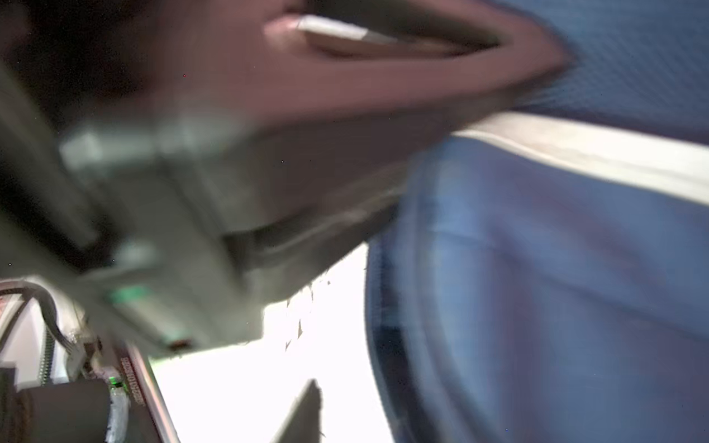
1. I'd like the distance from the camera to the spot at pixel (x=565, y=141).
Options: 154 mm | 74 mm
74 mm
2. Distance of the spot at pixel (x=218, y=337) from the lens?
Options: 87 mm | 21 mm | 174 mm | 43 mm
87 mm
3. Guess how far the spot at pixel (x=621, y=94) is from the lens.
Options: 68 mm | 103 mm
68 mm
4. I'd like the distance from the camera to the spot at pixel (x=443, y=436).
Options: 312 mm | 158 mm | 80 mm
80 mm
5. Tell me the distance from the viewpoint to the spot at pixel (x=671, y=175).
Options: 16 mm | 63 mm | 8 mm | 32 mm
63 mm
6. Work out how far the spot at pixel (x=163, y=385) is from the camera's viewpoint.
Options: 318 mm | 505 mm
318 mm
7. Camera-to-spot at pixel (x=573, y=19) range?
Options: 34 mm | 16 mm | 73 mm
73 mm
